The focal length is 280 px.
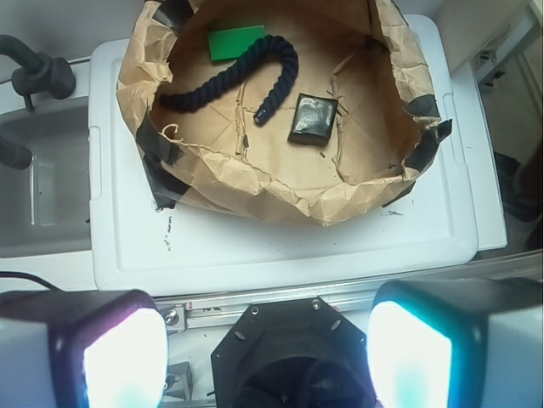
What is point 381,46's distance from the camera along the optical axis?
0.287 m

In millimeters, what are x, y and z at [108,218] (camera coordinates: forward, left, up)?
(301, 164, -11)

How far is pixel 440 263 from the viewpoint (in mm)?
285

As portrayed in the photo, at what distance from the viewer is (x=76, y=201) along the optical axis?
310mm

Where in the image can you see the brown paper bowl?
(255, 191)

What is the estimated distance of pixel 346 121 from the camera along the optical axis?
0.304 m

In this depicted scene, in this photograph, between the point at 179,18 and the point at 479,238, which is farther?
the point at 479,238

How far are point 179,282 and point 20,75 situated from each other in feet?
0.955

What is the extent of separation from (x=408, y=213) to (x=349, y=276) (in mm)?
91

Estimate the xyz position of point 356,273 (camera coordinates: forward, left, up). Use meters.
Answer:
(0.287, -0.101, -0.067)

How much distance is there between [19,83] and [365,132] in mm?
391

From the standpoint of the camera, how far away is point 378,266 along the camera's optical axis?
28.7 cm

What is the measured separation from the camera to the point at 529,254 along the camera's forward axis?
0.286m

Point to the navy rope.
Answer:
(242, 76)

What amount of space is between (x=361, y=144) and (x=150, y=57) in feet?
0.722

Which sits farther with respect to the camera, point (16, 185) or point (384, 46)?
point (16, 185)

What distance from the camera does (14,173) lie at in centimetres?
31.7

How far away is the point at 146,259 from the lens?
29.7 cm

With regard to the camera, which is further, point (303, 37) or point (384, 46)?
point (303, 37)

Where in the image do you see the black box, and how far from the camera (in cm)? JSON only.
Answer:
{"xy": [313, 117], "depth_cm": 28.6}
